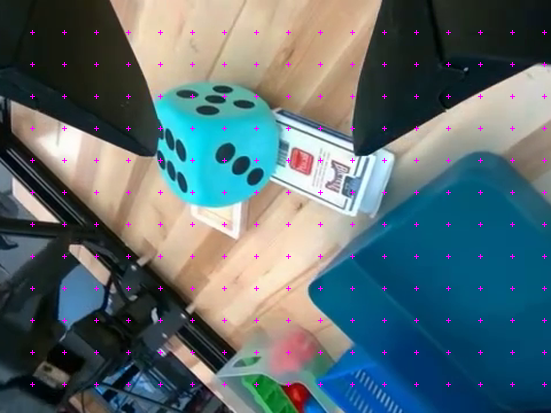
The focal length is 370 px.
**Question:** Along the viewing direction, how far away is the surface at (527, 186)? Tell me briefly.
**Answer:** 24.4 cm from the camera.

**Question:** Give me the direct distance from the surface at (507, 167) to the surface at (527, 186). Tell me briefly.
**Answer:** The distance is about 1.8 cm.

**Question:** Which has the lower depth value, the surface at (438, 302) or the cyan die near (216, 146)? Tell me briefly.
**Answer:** The nearer one is the cyan die near (216, 146).

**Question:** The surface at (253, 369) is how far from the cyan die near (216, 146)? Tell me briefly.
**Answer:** Close to 29.3 cm.

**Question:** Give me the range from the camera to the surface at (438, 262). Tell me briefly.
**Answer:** About 32.4 cm from the camera.

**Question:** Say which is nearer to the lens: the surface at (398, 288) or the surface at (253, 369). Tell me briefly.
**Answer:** That would be the surface at (398, 288).

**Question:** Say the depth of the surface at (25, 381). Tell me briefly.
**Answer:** Approximately 22.4 cm.

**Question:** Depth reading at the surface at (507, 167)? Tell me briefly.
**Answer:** Roughly 24.4 cm.

